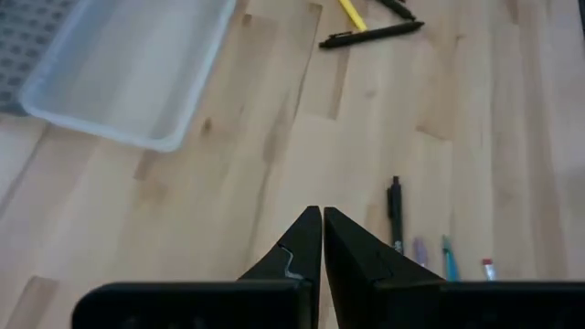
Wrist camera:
Operator: Would the dark pen at (395,191) be in the half of this photo touching the neighbouring image if the neighbour went on the left? Answer in JSON.
Robot: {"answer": "no"}
Operator: After turning this image 90 degrees to the right, is the dark pen at (395,191) in the top or bottom half? Answer in JSON.
Robot: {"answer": "bottom"}
